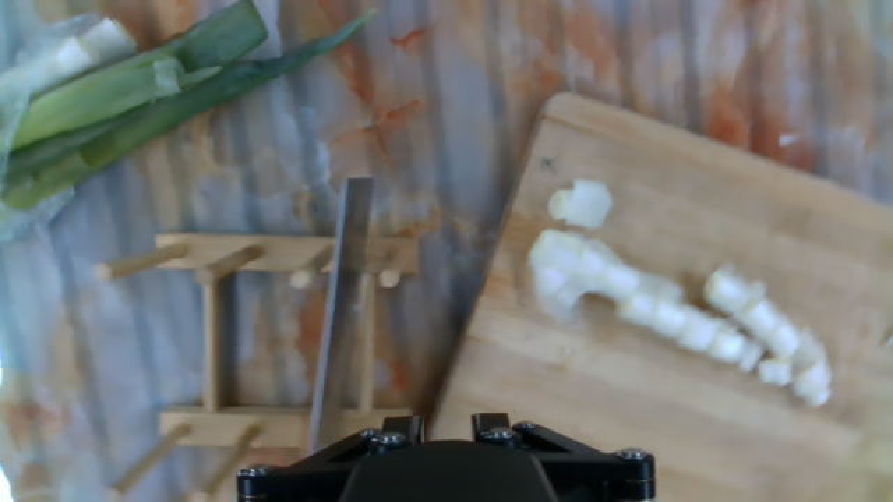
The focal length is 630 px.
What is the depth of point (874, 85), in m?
0.399
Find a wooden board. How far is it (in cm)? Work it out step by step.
Pixel: (715, 208)
Opposite edges: (493, 261), (865, 385)
Span in the image = sqrt((865 - 493)^2 + (385 - 261)^2) = 392 px
True span: about 25.6 cm
Distance = focal length * true span / span in the image = 630 * 25.6 / 392 = 41.1 cm
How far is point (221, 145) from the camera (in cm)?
38.7
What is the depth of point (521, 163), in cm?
39.7
